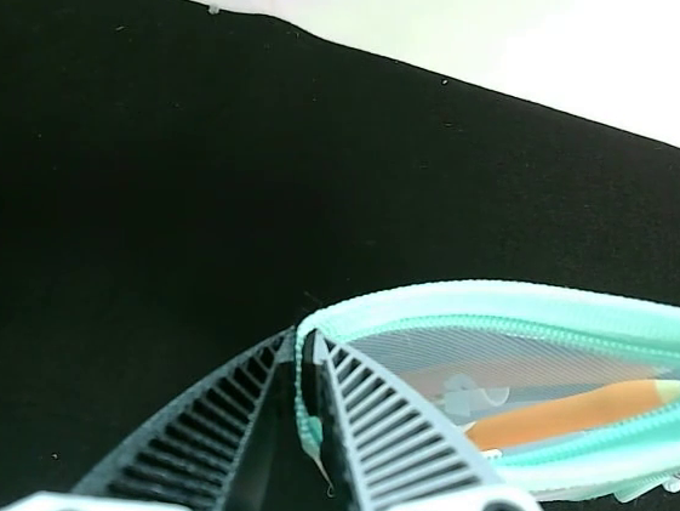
1. Say the depth of the surface at (361, 426). Tell me briefly.
Approximately 9.7 cm.
2. how far apart the surface at (590, 44) and the pencil at (570, 409)
Tell me briefly.
Approximately 21.8 cm.
3. Need the camera-distance difference: the surface at (674, 365) minus the surface at (384, 461). Tell me briefly.
Approximately 6.6 cm.
4. Ranking the surface at (315, 372) and the pencil at (570, 409) by distance from the camera, which comes out farther? Answer in a sentence.
I'd go with the pencil at (570, 409).
5. From the camera's point of view, is the surface at (205, 493) more than 3.4 cm away?
yes
6. the depth at the surface at (508, 28)? Tell me briefly.
Approximately 29.7 cm.
7. Give me the depth of the surface at (590, 44). Tell me briefly.
Maybe 29.6 cm.
